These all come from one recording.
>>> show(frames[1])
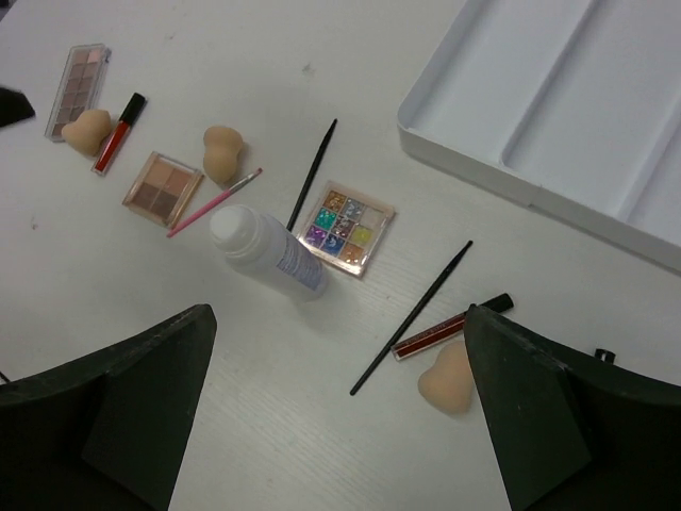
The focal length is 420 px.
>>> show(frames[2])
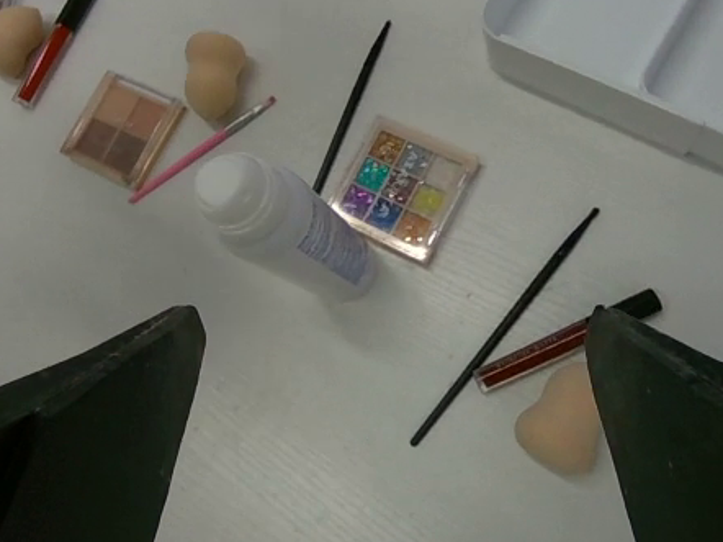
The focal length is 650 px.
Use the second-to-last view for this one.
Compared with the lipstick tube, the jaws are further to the right in the image.
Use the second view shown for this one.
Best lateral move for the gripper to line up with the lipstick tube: left.
